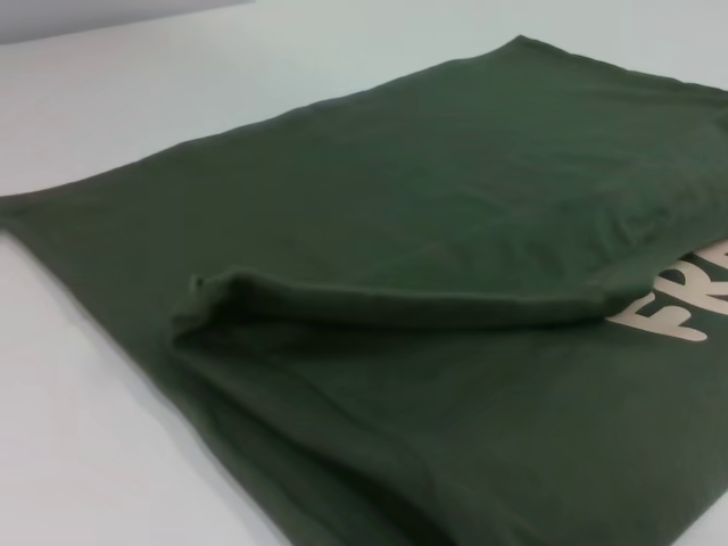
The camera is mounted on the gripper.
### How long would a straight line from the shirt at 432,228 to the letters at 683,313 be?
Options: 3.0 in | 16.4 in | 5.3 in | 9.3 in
5.3 in

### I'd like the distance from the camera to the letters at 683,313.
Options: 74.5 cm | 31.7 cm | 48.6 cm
31.7 cm

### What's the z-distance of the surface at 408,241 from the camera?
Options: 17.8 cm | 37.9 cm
37.9 cm

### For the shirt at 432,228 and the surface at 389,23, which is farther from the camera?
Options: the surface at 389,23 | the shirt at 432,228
the surface at 389,23

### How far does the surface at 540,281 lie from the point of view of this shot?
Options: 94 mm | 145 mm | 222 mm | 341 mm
341 mm

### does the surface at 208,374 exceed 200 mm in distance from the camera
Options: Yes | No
Yes

